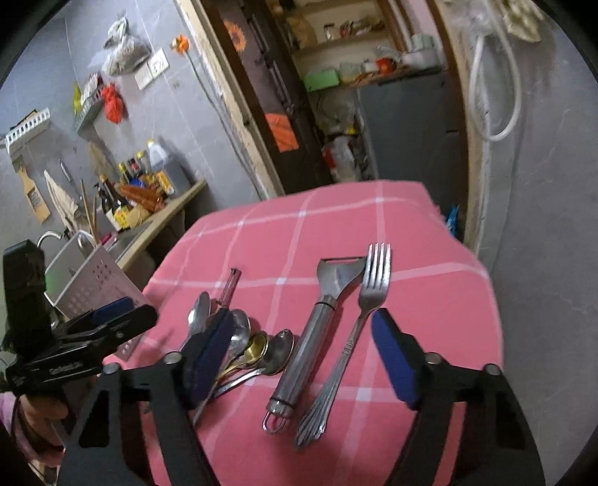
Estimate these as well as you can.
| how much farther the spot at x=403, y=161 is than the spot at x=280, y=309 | 69 centimeters |
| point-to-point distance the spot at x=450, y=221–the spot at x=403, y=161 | 36 centimeters |
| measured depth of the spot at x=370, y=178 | 155 centimeters |
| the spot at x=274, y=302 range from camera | 22 centimeters |
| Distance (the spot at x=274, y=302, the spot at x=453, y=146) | 106 centimeters |
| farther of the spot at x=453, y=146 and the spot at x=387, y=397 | the spot at x=453, y=146 |
